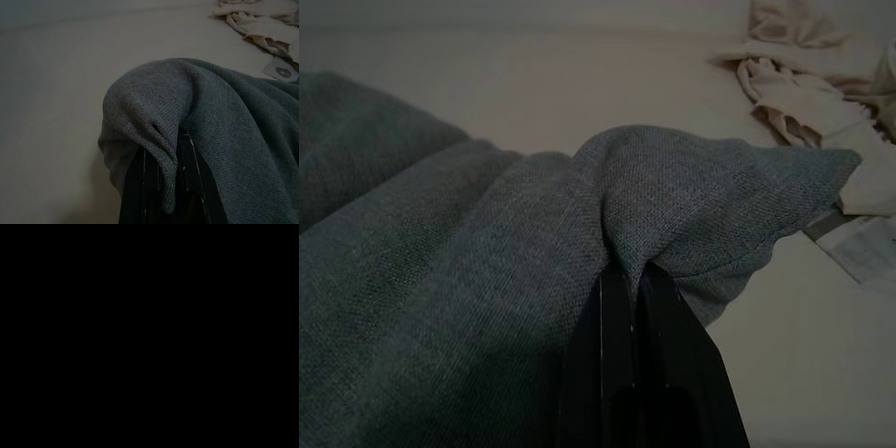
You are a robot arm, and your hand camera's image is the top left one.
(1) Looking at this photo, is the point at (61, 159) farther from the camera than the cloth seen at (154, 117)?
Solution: Yes
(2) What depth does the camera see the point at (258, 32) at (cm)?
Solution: 67.8cm
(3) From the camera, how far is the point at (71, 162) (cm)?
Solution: 35.3cm
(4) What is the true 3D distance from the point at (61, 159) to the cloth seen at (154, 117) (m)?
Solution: 0.334m
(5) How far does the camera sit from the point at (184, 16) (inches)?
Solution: 32.3in
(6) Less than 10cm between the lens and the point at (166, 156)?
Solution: Yes
